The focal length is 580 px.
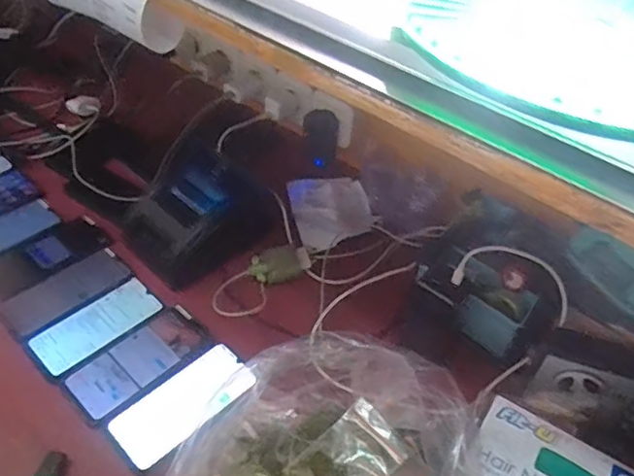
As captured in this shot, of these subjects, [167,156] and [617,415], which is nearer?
[617,415]

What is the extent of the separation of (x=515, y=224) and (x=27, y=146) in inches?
30.10

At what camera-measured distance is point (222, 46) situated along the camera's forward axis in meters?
1.018

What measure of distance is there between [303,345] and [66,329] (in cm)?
33.2

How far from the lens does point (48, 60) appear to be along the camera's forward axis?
1125mm

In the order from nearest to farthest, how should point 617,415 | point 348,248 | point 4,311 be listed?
point 617,415 < point 4,311 < point 348,248

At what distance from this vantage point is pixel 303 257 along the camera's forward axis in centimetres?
81.9

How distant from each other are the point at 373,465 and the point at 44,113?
828mm

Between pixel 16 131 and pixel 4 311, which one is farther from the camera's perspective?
pixel 16 131

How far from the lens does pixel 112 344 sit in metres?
0.711

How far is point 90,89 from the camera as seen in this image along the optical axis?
1.040 metres

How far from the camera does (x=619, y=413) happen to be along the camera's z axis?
1.974 feet

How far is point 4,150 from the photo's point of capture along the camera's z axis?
36.85 inches

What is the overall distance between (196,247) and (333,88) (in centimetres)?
44.5

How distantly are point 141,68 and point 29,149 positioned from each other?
8.91 inches

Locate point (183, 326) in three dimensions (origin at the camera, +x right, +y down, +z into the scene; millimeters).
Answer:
(-170, 113, 737)

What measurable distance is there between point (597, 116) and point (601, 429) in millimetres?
443

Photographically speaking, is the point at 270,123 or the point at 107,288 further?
the point at 270,123

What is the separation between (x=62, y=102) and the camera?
1017 millimetres

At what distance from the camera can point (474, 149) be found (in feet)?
1.108

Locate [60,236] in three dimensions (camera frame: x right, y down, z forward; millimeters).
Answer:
(-352, -2, 798)

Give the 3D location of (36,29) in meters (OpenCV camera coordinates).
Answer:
(-0.516, -0.383, 1.070)

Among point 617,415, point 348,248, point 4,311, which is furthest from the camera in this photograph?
point 348,248
